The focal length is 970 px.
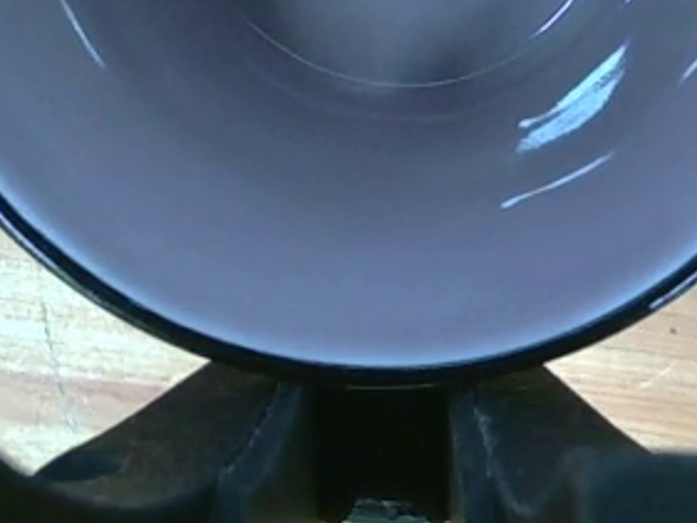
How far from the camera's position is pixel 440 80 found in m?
0.131

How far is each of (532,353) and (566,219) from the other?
1.6cm

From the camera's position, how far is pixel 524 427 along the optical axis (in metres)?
0.084

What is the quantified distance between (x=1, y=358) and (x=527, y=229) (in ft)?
0.574

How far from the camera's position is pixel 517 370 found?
0.310ft

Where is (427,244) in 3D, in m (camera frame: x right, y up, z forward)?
(0.009, 0.002, 0.103)

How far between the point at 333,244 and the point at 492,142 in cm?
2.6

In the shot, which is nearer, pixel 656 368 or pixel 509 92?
pixel 509 92

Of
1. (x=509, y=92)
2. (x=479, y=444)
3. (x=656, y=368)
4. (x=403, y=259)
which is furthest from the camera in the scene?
(x=656, y=368)

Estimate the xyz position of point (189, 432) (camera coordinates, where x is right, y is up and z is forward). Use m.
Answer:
(-0.013, -0.014, 0.086)

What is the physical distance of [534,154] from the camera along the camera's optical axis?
11.0cm

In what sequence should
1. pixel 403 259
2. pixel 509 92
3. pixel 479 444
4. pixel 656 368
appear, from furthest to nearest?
pixel 656 368 → pixel 509 92 → pixel 403 259 → pixel 479 444

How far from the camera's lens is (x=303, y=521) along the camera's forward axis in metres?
0.093

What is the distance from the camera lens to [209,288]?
0.312 feet

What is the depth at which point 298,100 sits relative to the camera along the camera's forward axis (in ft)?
0.408

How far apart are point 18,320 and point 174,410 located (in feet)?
0.524

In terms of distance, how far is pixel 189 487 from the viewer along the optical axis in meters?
0.067

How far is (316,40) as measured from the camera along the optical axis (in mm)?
132

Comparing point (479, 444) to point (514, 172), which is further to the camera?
point (514, 172)

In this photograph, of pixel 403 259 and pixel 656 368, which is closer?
pixel 403 259

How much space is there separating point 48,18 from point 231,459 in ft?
0.163

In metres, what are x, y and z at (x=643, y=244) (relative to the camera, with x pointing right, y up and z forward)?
(0.029, 0.002, 0.091)

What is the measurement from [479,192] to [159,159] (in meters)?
0.035
